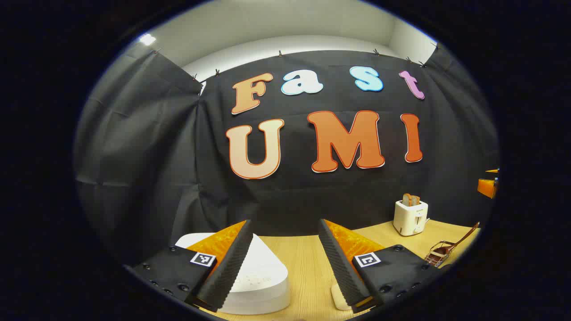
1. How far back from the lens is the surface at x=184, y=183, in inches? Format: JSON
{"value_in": 27.5}
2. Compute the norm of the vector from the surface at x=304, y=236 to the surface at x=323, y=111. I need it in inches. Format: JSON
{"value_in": 30.3}
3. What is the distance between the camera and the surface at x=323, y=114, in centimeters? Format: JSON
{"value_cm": 67.2}
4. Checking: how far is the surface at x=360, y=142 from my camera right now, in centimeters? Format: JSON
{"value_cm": 62.5}
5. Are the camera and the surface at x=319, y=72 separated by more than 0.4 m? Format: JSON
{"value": true}
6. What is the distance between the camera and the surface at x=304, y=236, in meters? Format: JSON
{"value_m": 0.680}
